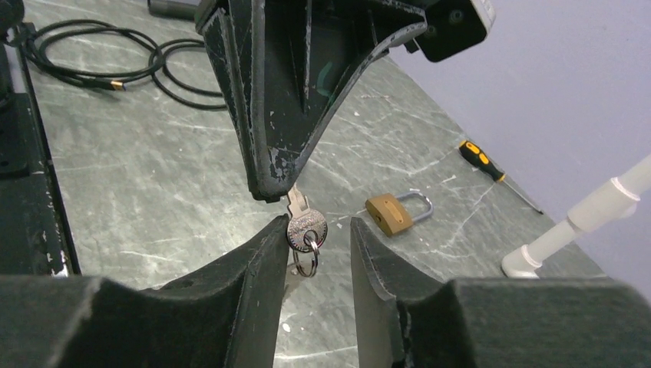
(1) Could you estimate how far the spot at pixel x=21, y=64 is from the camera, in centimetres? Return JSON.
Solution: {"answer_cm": 37.4}
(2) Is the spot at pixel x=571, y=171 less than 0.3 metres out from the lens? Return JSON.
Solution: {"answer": false}
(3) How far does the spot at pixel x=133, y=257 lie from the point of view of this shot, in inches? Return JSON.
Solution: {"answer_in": 11.5}
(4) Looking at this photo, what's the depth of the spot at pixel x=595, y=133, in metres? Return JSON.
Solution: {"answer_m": 0.568}
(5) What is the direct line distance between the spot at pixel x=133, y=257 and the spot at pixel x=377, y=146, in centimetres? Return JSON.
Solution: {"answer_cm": 38.8}
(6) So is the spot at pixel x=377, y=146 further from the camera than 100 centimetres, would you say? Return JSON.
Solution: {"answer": false}
